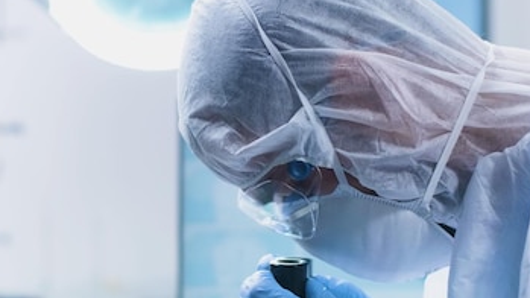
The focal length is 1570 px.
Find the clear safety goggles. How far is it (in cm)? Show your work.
Position in the image: (286, 199)
Opposite edges: (243, 212), (321, 187)
Span in the image = √((321 − 243)² + (212 − 187)²) = 82 px
Physical span ≈ 5.8 cm
Depth = focal length × physical span ÷ span in the image = 1570 × 5.8 ÷ 82 = 111.0 cm
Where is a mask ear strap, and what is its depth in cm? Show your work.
Position in the image: (456, 129)
Opposite edges: (424, 206), (492, 46)
Span in the image = √((492 − 424)² + (206 − 46)²) = 174 px
Physical span ≈ 11.8 cm
Depth = focal length × physical span ÷ span in the image = 1570 × 11.8 ÷ 174 = 106.5 cm
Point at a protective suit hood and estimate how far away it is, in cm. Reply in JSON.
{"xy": [345, 72], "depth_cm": 106.3}
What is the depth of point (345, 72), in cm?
106.3
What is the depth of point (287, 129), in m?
1.06
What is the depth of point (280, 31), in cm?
106.7
